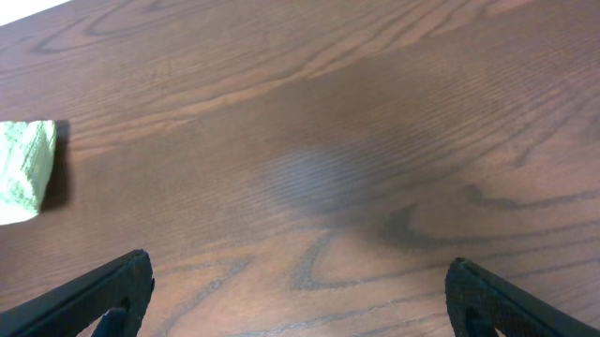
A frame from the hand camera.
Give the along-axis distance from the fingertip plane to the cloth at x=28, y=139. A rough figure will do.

26 centimetres.

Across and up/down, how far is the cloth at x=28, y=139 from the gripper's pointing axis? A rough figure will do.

Left: 31 centimetres and down: 4 centimetres.

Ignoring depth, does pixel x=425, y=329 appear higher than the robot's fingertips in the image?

No.

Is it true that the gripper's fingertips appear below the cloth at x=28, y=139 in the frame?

Yes.

